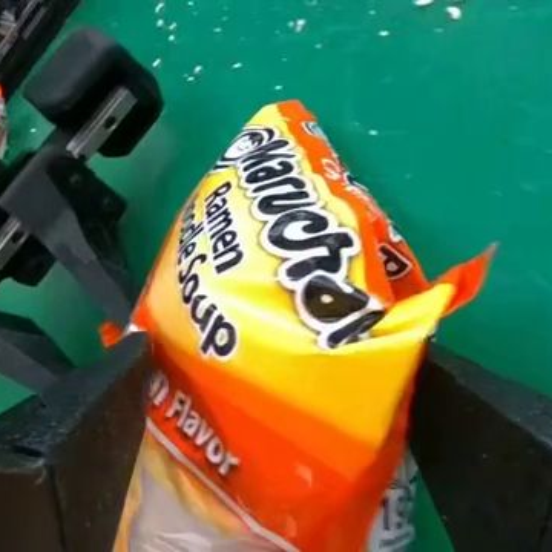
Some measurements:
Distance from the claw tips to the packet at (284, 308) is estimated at 2.2 cm.
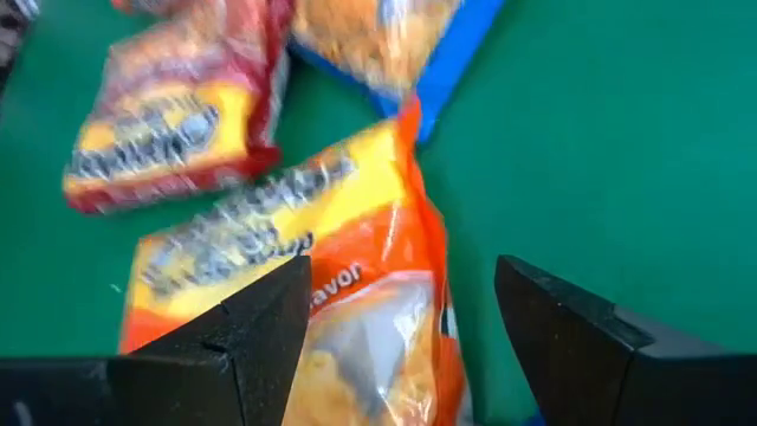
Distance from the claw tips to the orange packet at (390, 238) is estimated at 1.4 cm.
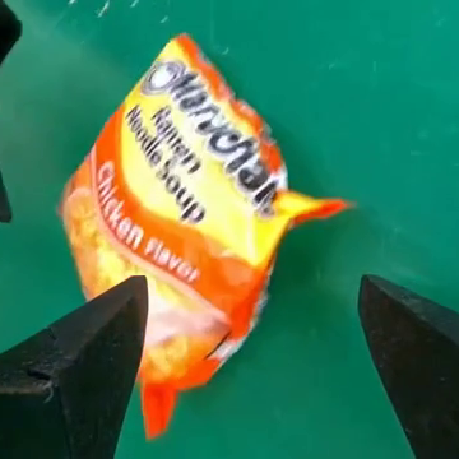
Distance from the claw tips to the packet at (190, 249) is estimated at 3.9 cm.
